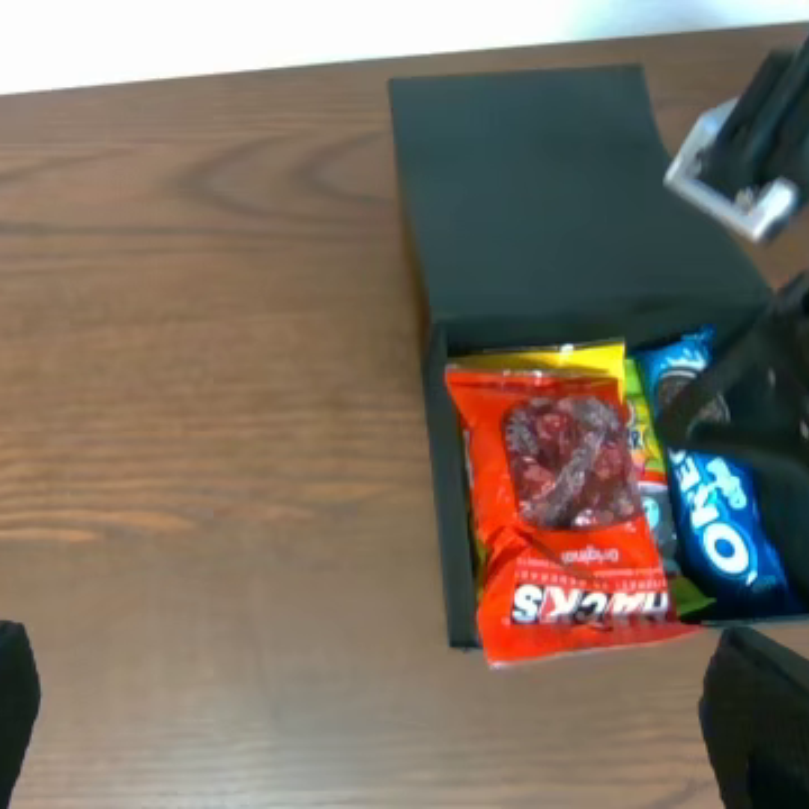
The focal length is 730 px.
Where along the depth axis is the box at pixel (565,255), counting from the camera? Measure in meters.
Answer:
0.450 m.
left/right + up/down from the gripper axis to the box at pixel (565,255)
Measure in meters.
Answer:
Right: 0.124 m; down: 0.043 m.
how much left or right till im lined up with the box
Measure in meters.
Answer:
Right: 0.124 m.
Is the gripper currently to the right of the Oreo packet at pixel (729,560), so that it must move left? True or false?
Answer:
False.
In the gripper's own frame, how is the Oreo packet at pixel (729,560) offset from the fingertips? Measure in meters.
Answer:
Right: 0.210 m; down: 0.191 m; forward: 0.264 m.
